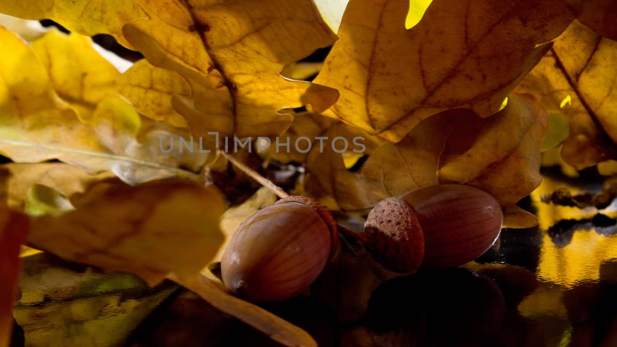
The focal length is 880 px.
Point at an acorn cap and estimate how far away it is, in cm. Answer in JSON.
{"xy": [395, 235], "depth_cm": 17.7}
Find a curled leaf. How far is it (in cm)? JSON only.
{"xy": [441, 44], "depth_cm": 17.9}
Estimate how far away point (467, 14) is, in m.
0.17
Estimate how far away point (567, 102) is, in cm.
21.7
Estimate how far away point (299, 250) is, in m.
0.17
